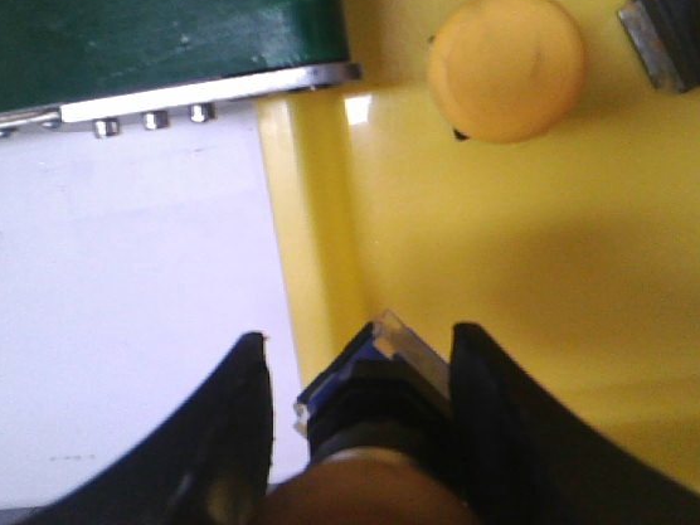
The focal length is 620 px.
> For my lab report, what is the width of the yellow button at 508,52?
4 cm
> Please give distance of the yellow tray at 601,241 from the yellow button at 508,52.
11 cm
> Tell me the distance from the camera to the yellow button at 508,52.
15 cm
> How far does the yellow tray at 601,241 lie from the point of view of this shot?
23 cm
